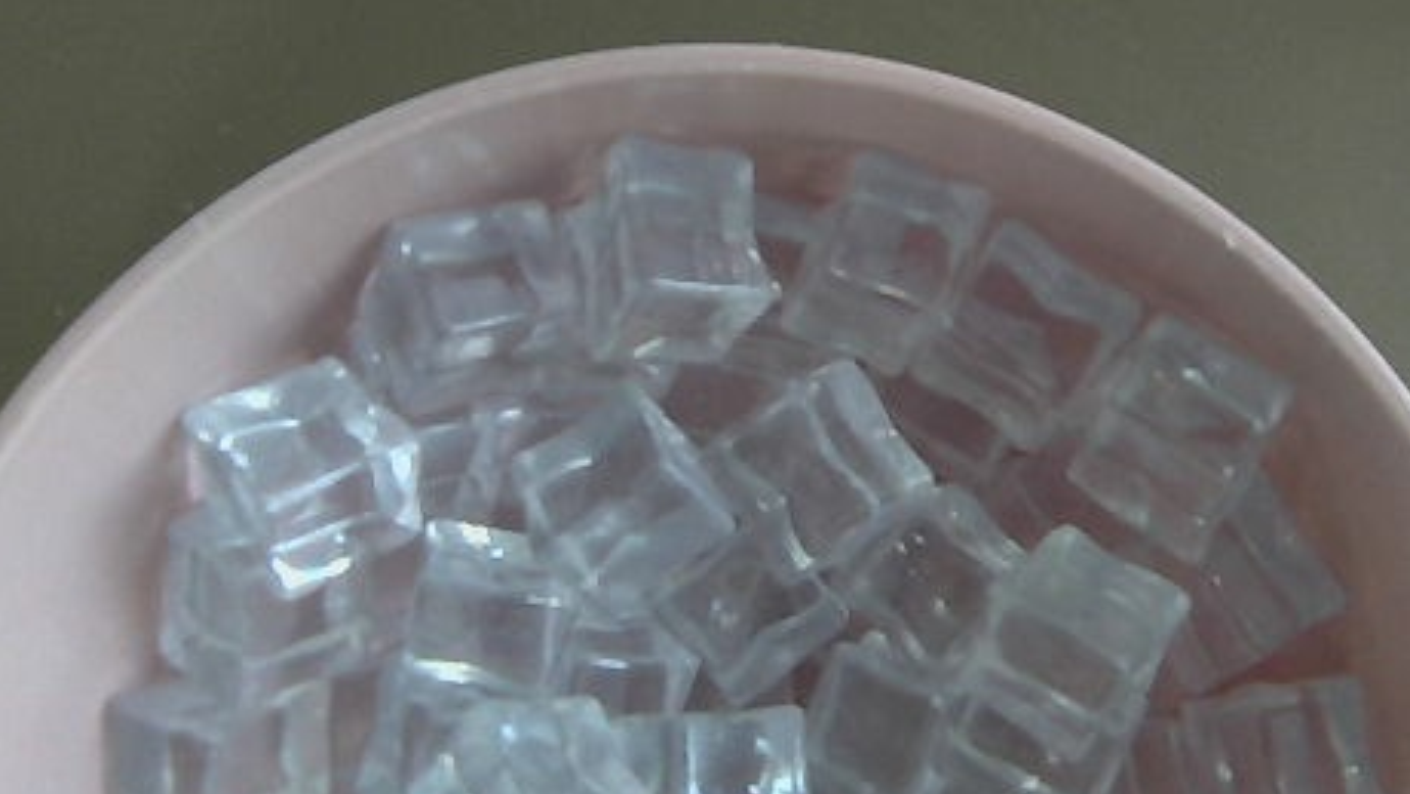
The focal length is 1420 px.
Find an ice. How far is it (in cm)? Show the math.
Position in the image: (1031, 329)
Endpoints: (975, 410), (1072, 265)
Size in the image = √((1072 - 975)² + (410 - 265)²) = 174 px
True size ≈ 2.6 cm
Depth = focal length × true size / size in the image = 1420 × 2.6 / 174 = 21.2 cm
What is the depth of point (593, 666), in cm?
21.1
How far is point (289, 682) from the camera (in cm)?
19.6
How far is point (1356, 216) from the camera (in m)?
0.272
